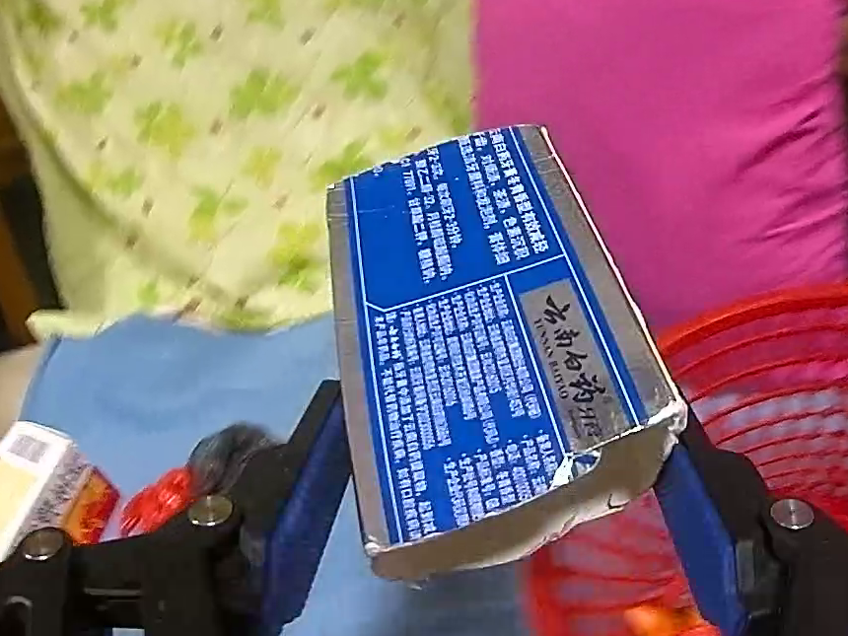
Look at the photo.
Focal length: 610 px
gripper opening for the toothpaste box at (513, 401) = 5 cm.
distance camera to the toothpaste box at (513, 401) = 10 cm.
